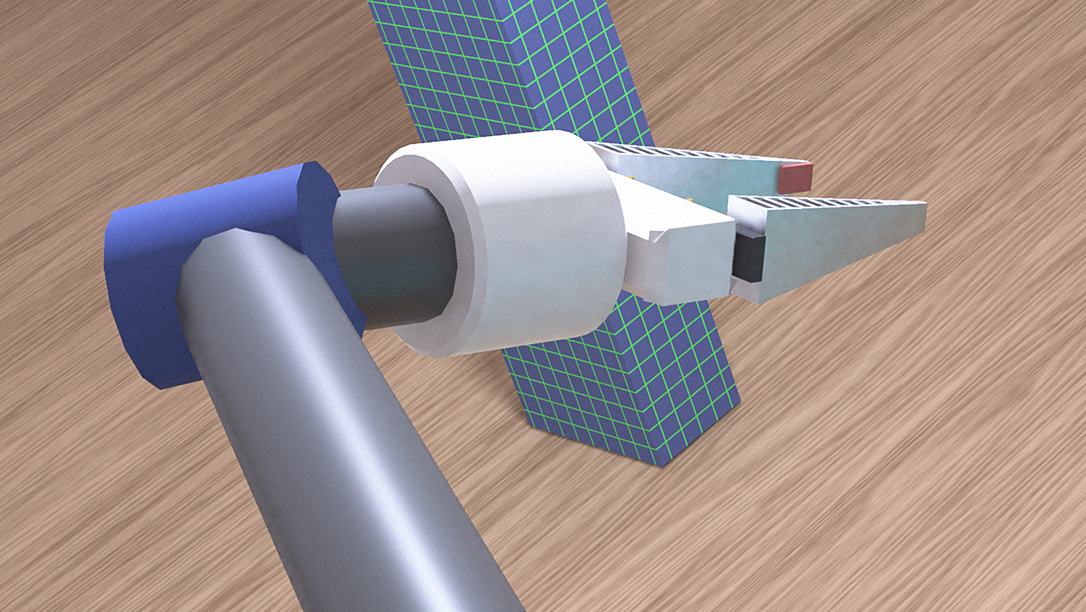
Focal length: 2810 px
which one is more distant pixel [282, 238] or pixel [1004, 290] -> Pixel [1004, 290].
closer one? pixel [574, 288] / pixel [504, 349] -> Pixel [574, 288].
If I'm looking through this camera, how far away is pixel [427, 87]? [metres] -> ~2.444 m.
Pixel [690, 234] and pixel [378, 538]: which is further from the camera? -> Pixel [690, 234].
How far are pixel [282, 238] and pixel [690, 234] from each other? [metres] -> ~0.154 m.
